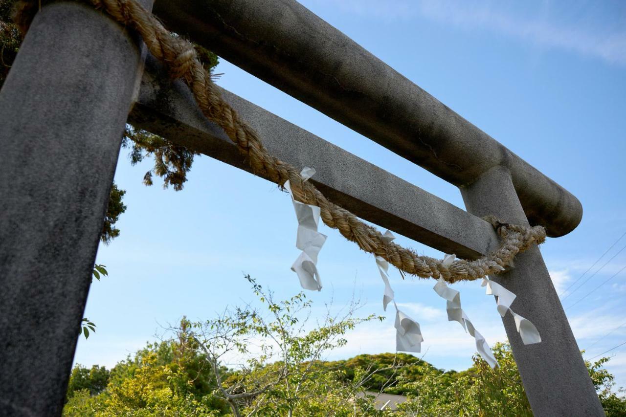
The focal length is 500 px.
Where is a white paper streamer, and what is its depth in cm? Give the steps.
Position in the image: (306, 238)
Edges: (303, 169), (310, 289)
Span in pixels = sqrt((310 - 303)**2 + (289 - 169)**2) = 120 px
Physical span ~ 42.0 cm
Depth = focal length * physical span / span in pixels = 500 * 42.0 / 120 = 175.0 cm
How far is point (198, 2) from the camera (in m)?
2.172
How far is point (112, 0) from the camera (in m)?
1.601
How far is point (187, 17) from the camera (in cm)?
221.2
